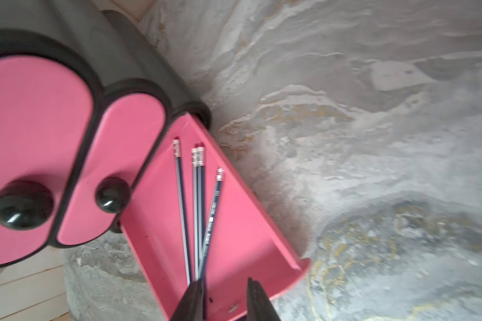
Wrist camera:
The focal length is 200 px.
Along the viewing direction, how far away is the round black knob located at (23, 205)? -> 128 mm
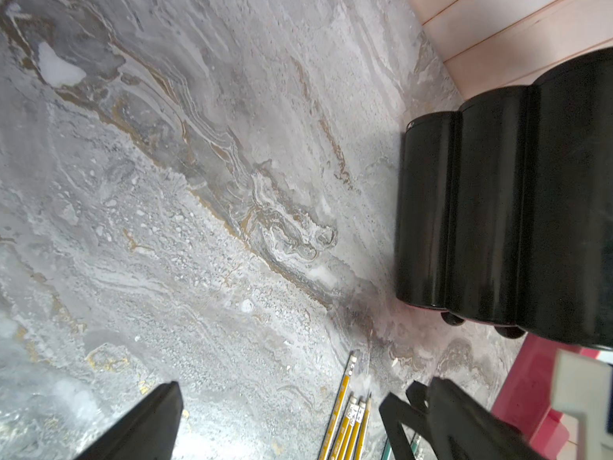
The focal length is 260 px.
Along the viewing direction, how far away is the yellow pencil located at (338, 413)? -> 274 mm
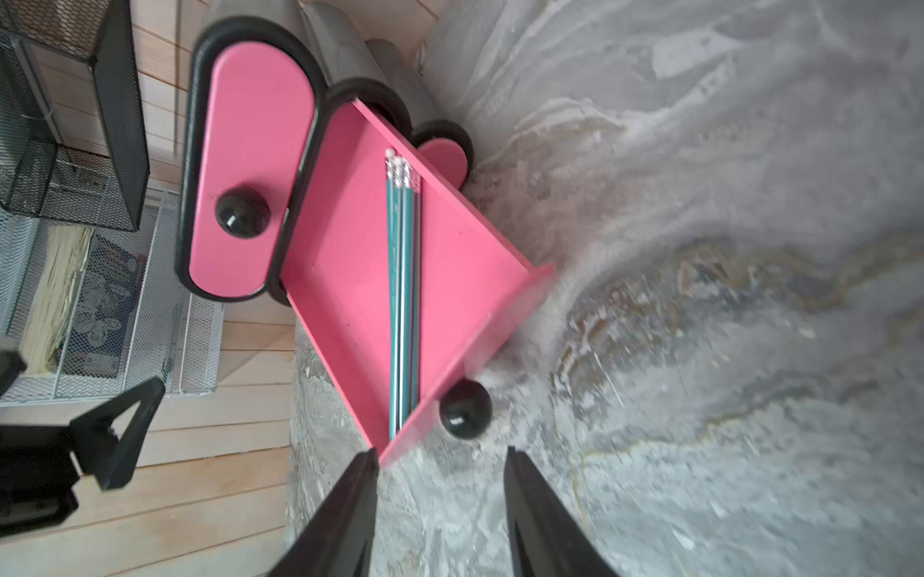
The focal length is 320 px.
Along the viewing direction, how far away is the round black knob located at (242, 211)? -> 201 mm
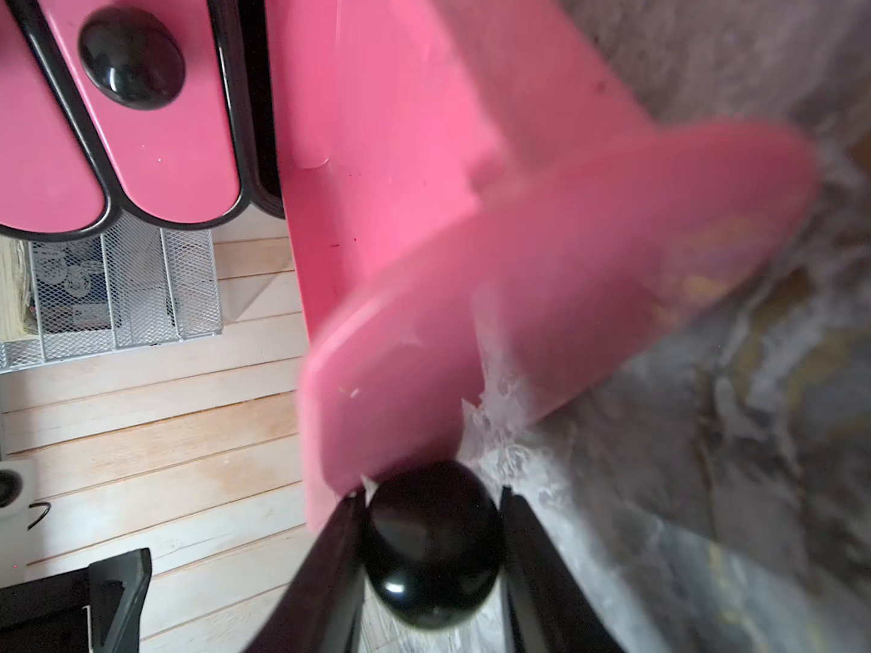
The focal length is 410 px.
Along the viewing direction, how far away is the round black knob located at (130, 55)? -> 140 mm
